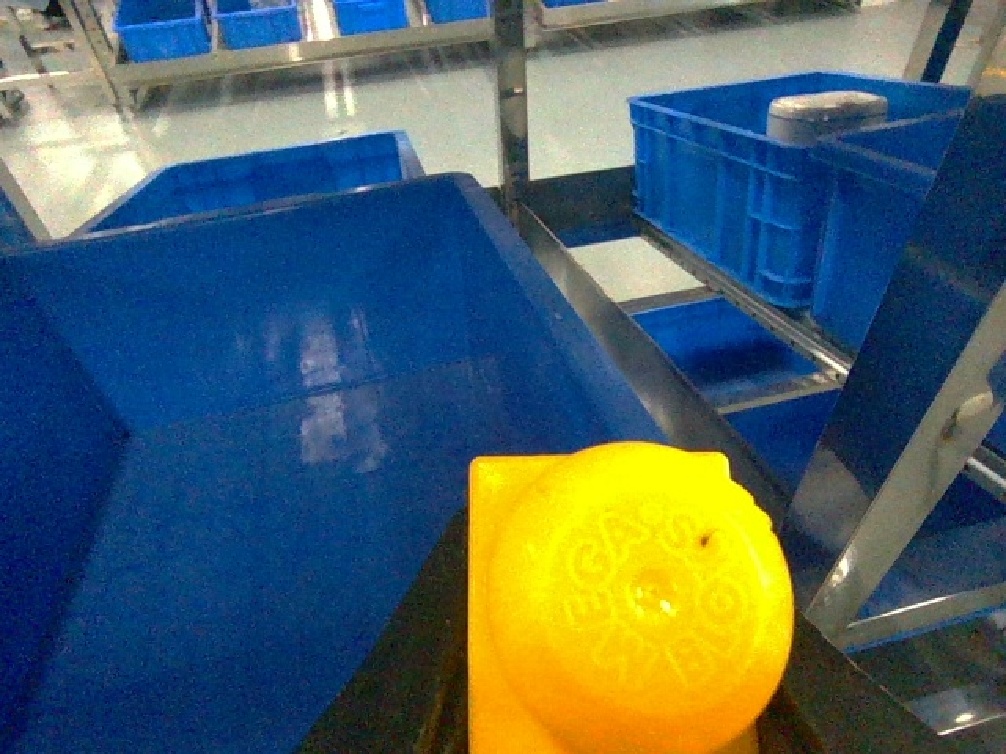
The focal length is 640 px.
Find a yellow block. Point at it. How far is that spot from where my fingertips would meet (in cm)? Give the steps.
Where the fingertips would meet: pixel (572, 535), depth: about 10.0 cm
Yellow block: pixel (629, 589), depth: about 5.9 cm
Forward = object depth - fingertip depth = 5.9 - 10.0 = -4.1 cm
Right of the fingertips: about 0.2 cm
Down from the fingertips: about -0.4 cm
Distance = sqrt(forward^2 + right^2 + down^2) = sqrt((-4.1)^2 + 0.2^2 + (-0.4)^2) = 4.1 cm
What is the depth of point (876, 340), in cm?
23.7
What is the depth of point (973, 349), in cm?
20.5
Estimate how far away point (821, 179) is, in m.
0.557
